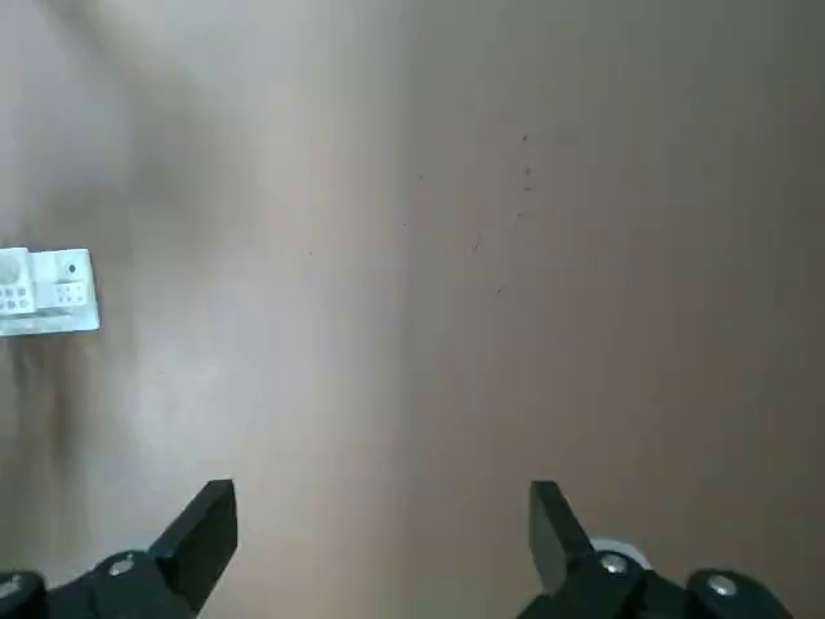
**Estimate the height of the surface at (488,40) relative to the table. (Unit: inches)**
0.0 inches

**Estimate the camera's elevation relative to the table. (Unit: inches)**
23.2 inches

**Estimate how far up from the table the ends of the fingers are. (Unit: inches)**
17.4 inches

